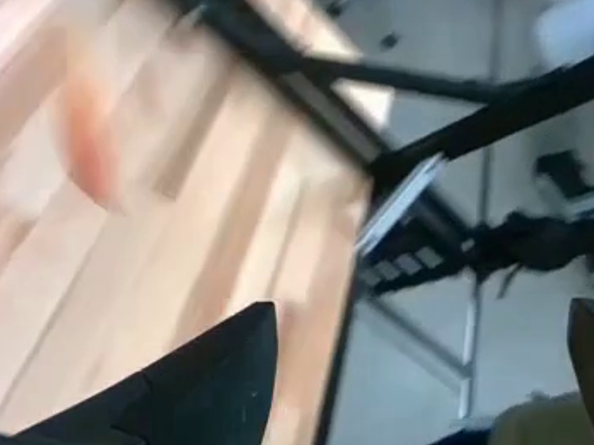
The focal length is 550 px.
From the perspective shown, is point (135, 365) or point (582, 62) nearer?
point (135, 365)

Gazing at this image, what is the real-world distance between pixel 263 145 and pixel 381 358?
1415 millimetres

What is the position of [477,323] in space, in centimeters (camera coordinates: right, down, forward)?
(82.1, 45.9, 242.9)

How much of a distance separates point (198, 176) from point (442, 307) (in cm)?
189.8

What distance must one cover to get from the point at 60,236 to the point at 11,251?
0.04 m

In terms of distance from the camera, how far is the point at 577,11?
14.032 feet

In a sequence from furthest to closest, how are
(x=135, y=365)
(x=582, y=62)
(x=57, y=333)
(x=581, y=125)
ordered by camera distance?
(x=581, y=125), (x=582, y=62), (x=135, y=365), (x=57, y=333)

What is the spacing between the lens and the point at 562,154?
3.50 meters

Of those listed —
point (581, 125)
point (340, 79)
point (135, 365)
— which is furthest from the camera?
point (581, 125)

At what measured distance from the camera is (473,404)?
220.9 cm

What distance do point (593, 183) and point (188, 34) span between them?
3.65 m

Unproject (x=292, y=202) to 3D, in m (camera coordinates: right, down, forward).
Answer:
(-0.003, -0.023, 0.646)

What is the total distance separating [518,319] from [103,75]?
264.1 centimetres

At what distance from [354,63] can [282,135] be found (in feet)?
0.39

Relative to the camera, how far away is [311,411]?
1.868ft

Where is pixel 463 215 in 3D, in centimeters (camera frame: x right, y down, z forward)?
(27.4, -1.1, 88.1)

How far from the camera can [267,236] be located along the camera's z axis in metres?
0.60

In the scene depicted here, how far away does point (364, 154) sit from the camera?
2.468ft

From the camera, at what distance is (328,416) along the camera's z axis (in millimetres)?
584

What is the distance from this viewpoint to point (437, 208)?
838 mm

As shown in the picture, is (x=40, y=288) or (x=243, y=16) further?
(x=243, y=16)

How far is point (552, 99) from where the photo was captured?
0.58m

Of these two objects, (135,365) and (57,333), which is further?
(135,365)
